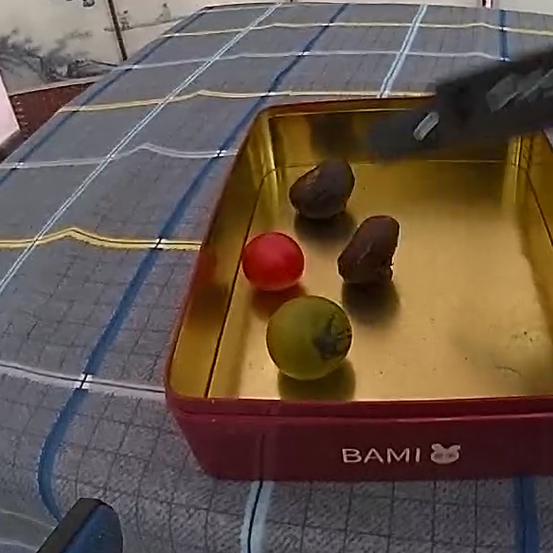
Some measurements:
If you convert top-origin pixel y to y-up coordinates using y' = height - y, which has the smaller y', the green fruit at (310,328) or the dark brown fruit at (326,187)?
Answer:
the green fruit
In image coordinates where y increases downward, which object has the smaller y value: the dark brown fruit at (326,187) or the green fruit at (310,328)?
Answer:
the dark brown fruit
